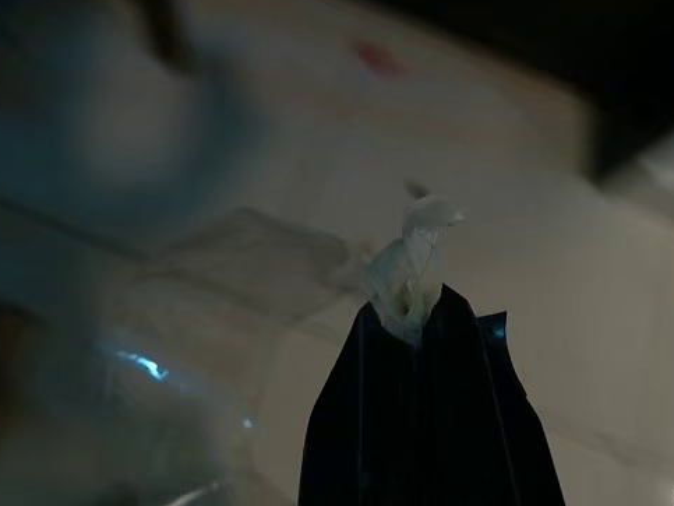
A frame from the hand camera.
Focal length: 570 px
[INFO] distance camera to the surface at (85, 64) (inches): 33.8
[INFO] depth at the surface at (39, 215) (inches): 33.2
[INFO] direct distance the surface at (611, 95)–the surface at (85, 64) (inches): 35.4
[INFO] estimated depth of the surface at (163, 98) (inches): 33.7
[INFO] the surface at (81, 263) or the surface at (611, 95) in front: surface at (81, 263)
